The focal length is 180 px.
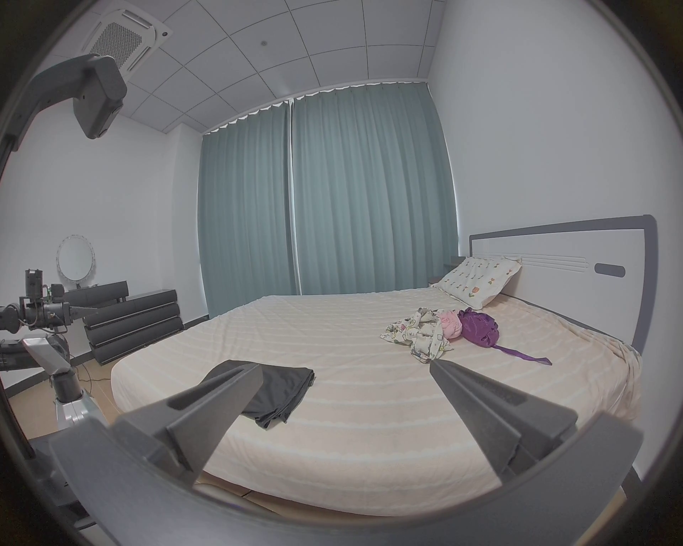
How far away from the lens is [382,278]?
6.389 ft

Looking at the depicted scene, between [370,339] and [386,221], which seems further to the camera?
[386,221]

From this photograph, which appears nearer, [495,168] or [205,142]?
[495,168]

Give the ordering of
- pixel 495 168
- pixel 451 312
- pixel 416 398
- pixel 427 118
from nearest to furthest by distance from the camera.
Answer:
pixel 416 398 < pixel 451 312 < pixel 495 168 < pixel 427 118

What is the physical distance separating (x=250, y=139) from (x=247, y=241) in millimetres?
1393

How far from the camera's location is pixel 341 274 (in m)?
2.01

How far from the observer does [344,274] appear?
200.6cm

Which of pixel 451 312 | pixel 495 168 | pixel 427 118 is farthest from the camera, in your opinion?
pixel 427 118

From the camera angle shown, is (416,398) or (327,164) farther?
(327,164)

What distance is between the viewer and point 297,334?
0.86 meters

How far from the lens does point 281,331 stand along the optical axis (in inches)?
35.07

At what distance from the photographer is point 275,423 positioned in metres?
0.34

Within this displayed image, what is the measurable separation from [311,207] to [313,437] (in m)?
2.00

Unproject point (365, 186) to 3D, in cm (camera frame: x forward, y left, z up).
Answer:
(185.5, -26.2, 93.4)

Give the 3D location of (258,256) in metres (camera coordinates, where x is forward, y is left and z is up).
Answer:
(2.139, 1.005, 0.212)

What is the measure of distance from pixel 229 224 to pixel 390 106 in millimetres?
2493

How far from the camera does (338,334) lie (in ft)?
2.71

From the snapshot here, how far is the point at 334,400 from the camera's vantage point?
417 mm

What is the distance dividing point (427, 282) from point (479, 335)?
141.2 centimetres

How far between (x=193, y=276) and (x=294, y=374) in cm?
255.2

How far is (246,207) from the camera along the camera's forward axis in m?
2.09

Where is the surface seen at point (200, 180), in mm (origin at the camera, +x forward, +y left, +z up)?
(2157, 2107, 1396)

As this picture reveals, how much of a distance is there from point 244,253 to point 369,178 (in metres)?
1.74
